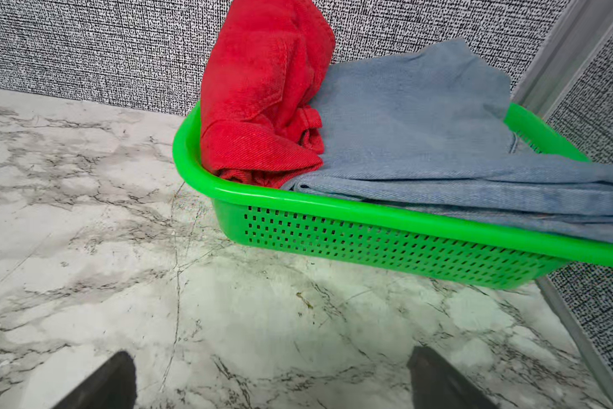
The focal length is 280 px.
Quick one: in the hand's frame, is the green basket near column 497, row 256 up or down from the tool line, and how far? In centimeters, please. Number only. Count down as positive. 4.4
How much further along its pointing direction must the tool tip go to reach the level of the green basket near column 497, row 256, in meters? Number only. 0.124
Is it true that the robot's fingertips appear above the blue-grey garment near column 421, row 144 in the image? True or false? false
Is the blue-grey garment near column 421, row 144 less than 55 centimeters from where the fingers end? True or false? true
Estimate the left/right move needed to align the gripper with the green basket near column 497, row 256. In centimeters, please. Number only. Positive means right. 17.7
